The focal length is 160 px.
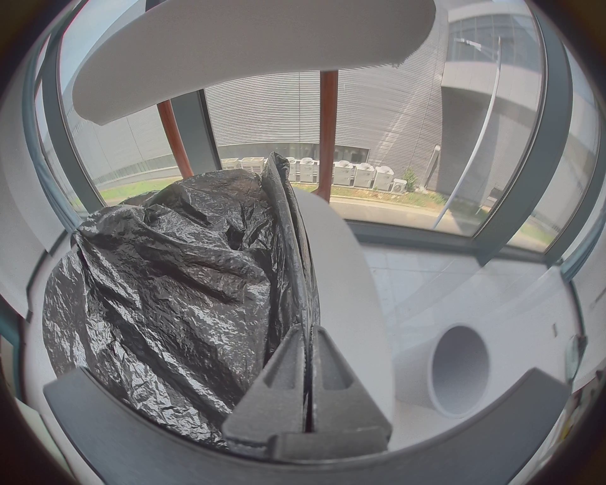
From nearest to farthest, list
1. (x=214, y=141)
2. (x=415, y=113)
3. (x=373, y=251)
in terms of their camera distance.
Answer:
(x=415, y=113), (x=214, y=141), (x=373, y=251)

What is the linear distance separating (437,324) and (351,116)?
0.822 meters

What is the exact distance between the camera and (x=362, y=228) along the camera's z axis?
74.0 centimetres

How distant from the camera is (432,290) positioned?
23.02 inches

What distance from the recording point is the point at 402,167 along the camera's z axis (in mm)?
544

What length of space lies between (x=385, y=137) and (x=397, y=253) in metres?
0.508

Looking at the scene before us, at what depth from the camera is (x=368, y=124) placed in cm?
44.8

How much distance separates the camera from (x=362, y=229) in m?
0.740

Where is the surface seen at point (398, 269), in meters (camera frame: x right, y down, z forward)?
(0.423, 0.120, 0.658)

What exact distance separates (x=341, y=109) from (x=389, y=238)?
56.4cm

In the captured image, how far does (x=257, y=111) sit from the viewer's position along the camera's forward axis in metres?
0.466

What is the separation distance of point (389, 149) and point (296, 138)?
1.093 ft

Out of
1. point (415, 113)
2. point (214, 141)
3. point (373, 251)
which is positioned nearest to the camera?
point (415, 113)

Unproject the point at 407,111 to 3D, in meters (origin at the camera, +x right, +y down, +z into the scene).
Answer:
(0.356, -0.444, 0.403)

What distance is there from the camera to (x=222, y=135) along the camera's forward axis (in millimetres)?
522

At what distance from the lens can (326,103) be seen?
208mm

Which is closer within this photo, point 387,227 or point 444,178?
point 444,178

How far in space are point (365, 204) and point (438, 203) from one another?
0.352 m

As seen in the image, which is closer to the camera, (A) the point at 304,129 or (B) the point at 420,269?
(A) the point at 304,129

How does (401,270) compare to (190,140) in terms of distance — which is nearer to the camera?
(190,140)

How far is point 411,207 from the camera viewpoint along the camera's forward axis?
0.658m

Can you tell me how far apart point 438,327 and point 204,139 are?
1.130 metres

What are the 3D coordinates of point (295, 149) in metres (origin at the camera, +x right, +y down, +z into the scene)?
(-0.025, -0.340, 0.549)
